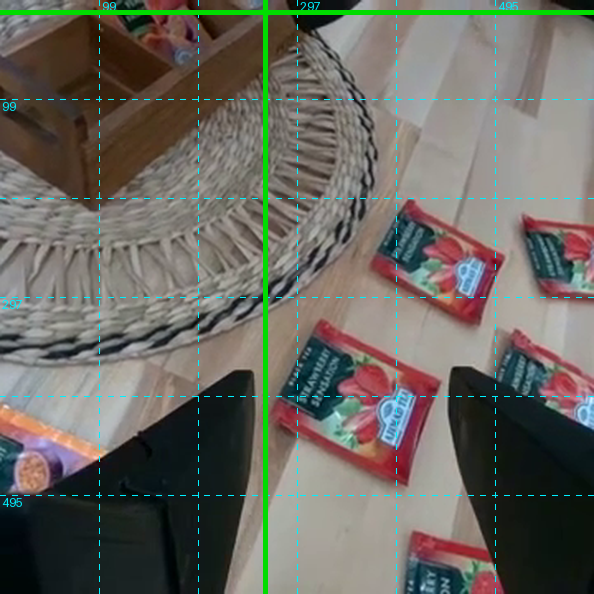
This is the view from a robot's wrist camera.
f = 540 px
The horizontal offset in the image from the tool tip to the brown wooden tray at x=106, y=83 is 13.7 cm to the left.
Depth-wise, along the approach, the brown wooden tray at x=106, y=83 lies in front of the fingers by 26.5 cm.
